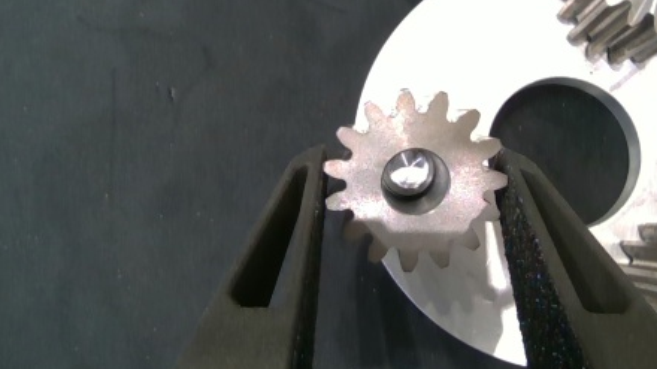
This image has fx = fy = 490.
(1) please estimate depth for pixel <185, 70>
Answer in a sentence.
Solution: Pixel <185, 70> appears at a camera distance of 0.177 m.
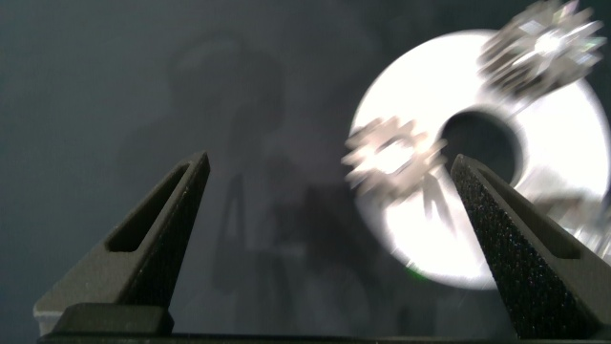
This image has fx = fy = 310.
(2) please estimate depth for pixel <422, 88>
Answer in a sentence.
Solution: Pixel <422, 88> appears at a camera distance of 0.181 m.
